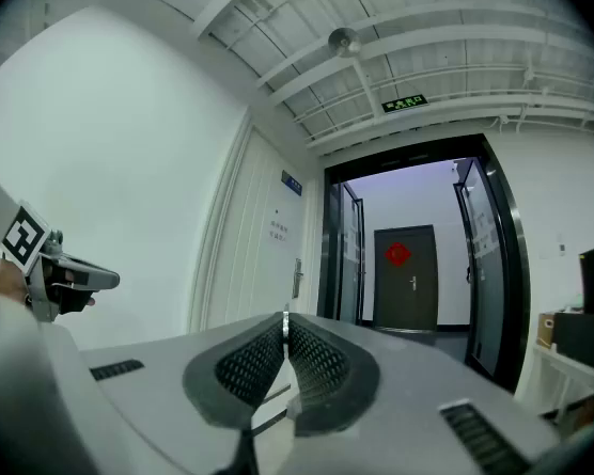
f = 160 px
Looking at this photo, what's the depth of the key at pixel [285, 322]? Answer in m. Digits only. Answer: 0.10
Find the distance between the point at [268, 312] and the camera. Answer in m. Digits only. Answer: 1.08
From the camera's viewpoint, is the point at [408, 200] closer in than the point at [263, 184]? Answer: No.
